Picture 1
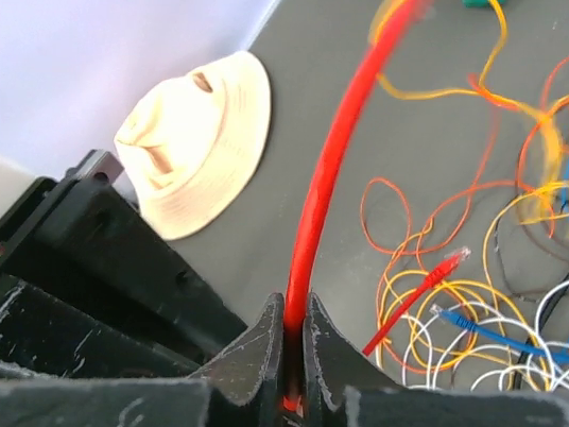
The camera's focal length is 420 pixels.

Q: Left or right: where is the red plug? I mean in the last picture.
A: Right
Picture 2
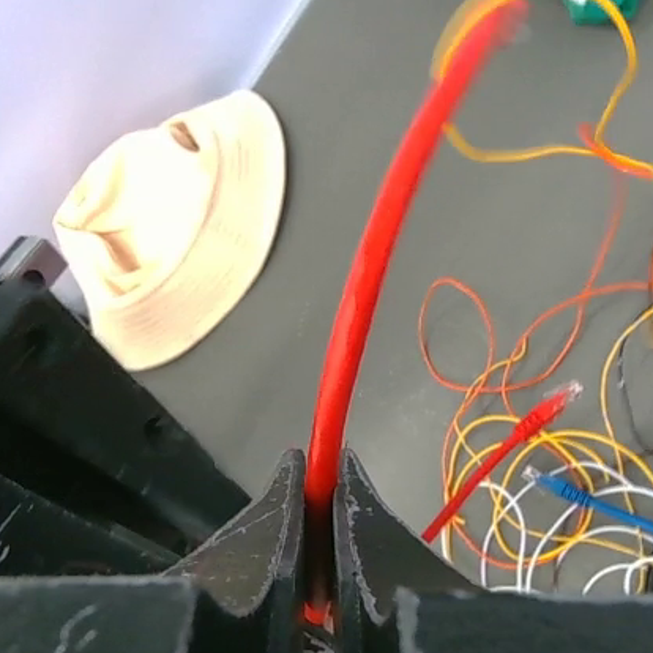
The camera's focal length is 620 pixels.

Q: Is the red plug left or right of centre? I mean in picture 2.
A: Right
